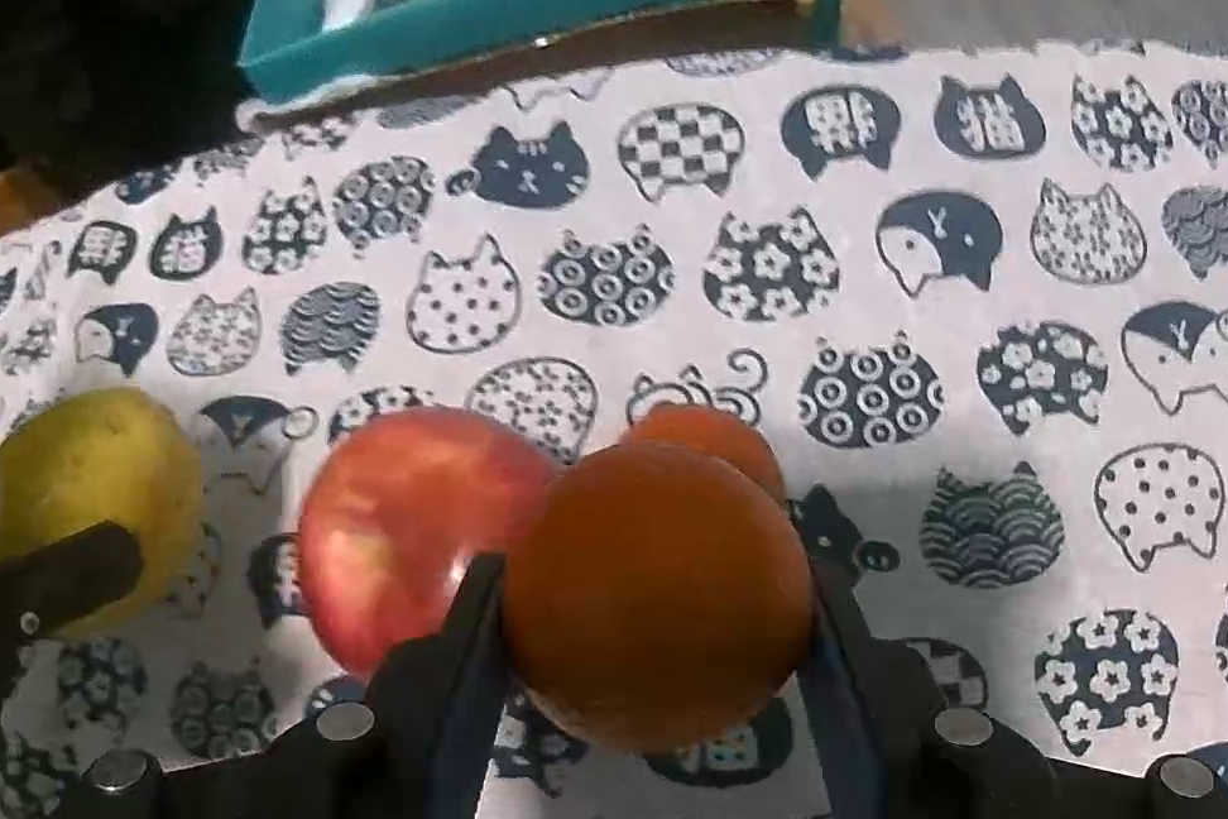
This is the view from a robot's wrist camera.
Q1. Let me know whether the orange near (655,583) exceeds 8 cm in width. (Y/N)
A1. N.

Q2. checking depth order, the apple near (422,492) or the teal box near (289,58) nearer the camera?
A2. The apple.

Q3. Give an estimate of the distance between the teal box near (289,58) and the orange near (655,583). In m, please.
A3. 0.407 m.

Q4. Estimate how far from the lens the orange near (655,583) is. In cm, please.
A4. 9.3 cm.

